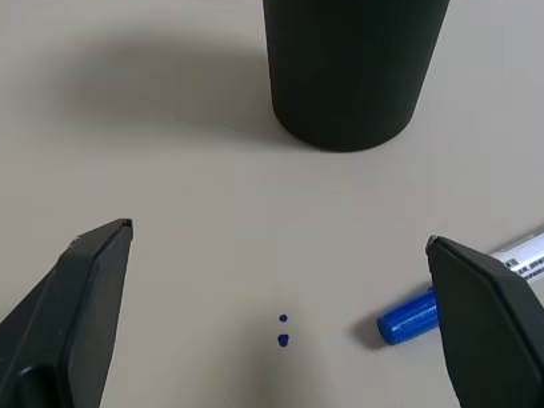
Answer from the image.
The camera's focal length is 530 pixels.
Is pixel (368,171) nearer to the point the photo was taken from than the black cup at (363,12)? nope
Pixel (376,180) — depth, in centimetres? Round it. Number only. 23
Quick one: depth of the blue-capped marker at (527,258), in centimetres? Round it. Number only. 18
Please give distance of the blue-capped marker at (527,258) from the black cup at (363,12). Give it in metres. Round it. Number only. 0.10
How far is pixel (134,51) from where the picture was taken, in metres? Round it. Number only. 0.31
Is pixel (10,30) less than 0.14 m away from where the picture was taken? nope
